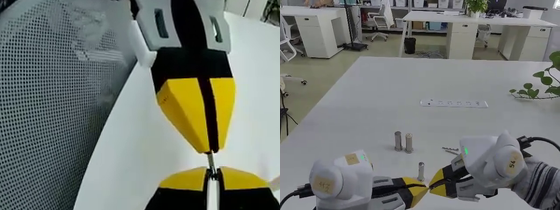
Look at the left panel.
**Question:** What distance separates the spot at pixel <188, 188> from the camera in millimeters? Number only.
**Answer:** 87

**Question:** If I'm looking through this camera, how far away is the spot at pixel <205, 119> in millimeters? Number only.
**Answer:** 117

**Question:** how far the spot at pixel <241, 90> from the spot at pixel <205, 119>
[millimeters] Number only.
**Answer:** 207

